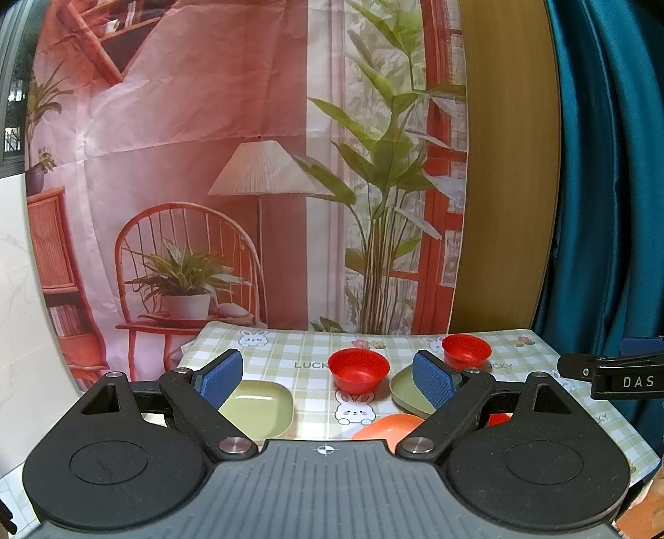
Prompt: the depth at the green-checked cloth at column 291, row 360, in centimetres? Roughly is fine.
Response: 67 cm.

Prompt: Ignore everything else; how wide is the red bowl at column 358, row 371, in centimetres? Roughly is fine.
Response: 11 cm.

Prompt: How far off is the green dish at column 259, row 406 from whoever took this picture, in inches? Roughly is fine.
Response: 20 in.

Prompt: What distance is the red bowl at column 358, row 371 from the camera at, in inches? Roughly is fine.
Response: 24 in.

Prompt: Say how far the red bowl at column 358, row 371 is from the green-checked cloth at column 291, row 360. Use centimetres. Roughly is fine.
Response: 15 cm.

